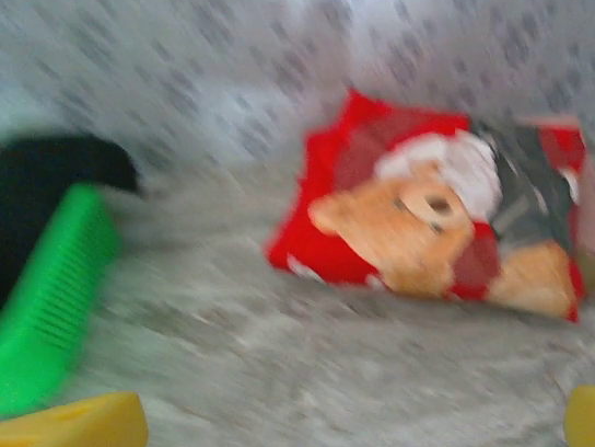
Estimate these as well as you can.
From the jaws, how far left or right is the basket at pixel (45,313) (cm)?
Answer:
22.2 to the left
